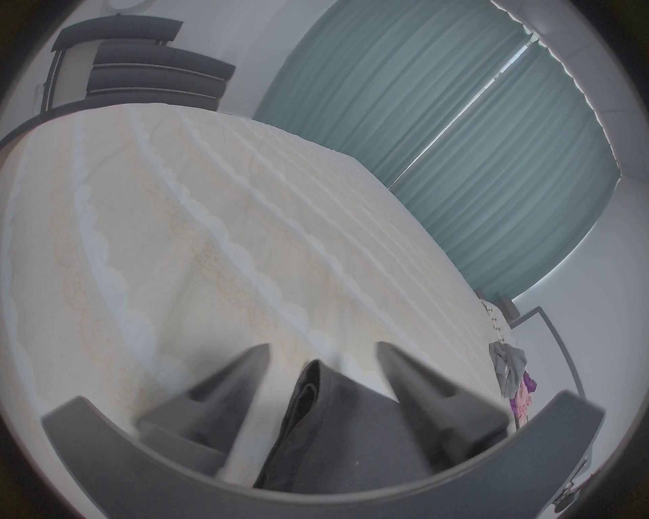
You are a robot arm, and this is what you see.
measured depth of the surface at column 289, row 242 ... 159 millimeters
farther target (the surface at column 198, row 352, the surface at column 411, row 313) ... The surface at column 411, row 313
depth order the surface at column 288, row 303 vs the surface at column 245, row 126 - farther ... The surface at column 245, row 126
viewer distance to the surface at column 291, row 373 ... 92 millimeters
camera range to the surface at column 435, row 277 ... 450 millimeters
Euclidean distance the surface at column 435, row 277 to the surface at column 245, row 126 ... 605 millimeters
